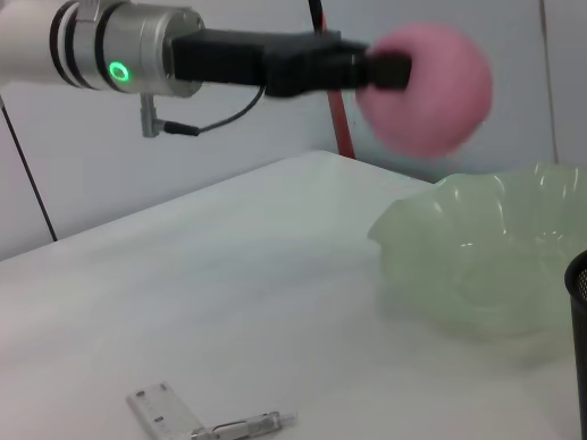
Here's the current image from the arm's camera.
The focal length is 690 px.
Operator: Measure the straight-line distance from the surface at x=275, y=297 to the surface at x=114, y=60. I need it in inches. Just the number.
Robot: 9.4
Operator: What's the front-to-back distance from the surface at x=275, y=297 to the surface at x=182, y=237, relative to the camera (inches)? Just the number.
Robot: 7.0
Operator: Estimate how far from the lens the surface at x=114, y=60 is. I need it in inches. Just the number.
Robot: 17.5
